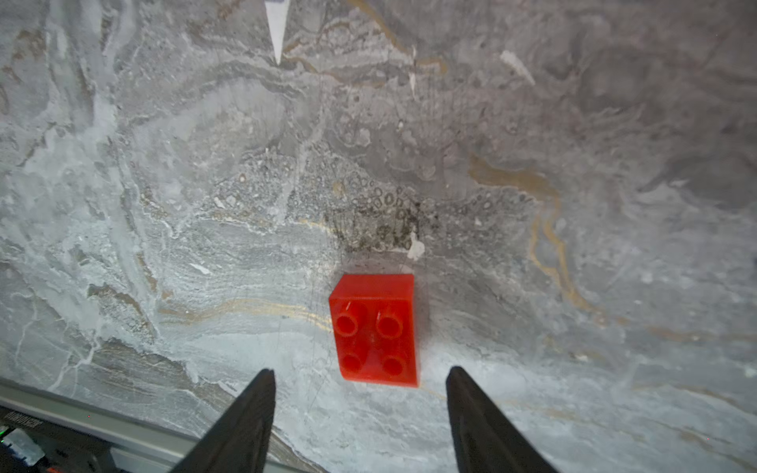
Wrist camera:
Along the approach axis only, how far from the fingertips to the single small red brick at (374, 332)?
1.4 centimetres
